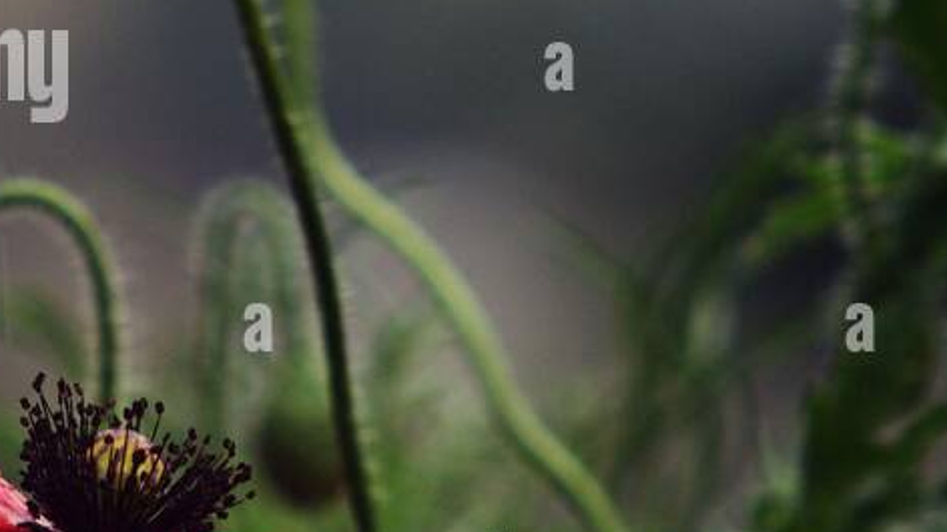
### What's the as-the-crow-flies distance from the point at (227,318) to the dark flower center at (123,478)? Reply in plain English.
Approximately 7.8 inches.

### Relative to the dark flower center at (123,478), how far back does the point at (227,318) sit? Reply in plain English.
It's 7.7 inches farther away.

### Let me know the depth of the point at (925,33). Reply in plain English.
It's 20.4 inches away.

